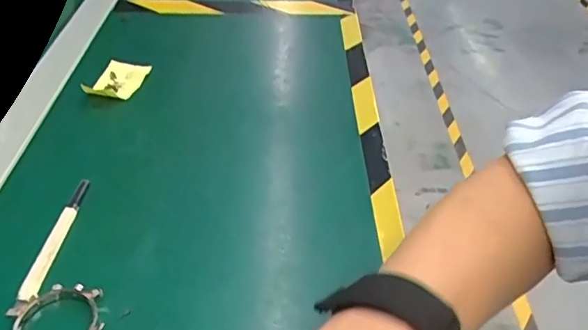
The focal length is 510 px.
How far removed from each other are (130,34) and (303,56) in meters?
0.214

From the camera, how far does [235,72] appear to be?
667mm

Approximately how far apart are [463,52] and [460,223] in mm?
2206

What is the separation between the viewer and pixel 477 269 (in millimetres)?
278

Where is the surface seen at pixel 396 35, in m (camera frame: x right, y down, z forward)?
(0.475, -0.600, 2.375)

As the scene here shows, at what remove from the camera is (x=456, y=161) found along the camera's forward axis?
159.3 centimetres

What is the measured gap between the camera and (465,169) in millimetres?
1544

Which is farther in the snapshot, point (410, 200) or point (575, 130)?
point (410, 200)

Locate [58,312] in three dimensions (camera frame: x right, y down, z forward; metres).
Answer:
(-0.142, 0.089, 0.310)

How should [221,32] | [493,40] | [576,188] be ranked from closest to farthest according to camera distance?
[576,188] < [221,32] < [493,40]

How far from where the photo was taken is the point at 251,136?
0.685 meters

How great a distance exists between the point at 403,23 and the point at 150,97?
2001 millimetres

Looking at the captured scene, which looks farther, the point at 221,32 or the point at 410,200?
the point at 410,200

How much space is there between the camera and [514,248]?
0.888 feet

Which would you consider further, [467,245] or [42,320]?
[42,320]

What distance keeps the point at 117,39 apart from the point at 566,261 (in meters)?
0.544

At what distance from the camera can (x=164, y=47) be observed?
0.656 metres

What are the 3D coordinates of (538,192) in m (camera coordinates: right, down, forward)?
(0.127, 0.014, 0.267)

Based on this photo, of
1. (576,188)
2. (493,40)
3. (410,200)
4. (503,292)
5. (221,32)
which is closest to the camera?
(576,188)

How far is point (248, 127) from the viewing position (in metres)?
0.681

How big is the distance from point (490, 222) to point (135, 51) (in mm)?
507

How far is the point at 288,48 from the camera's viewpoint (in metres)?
0.653

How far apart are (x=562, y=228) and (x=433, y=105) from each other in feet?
5.368
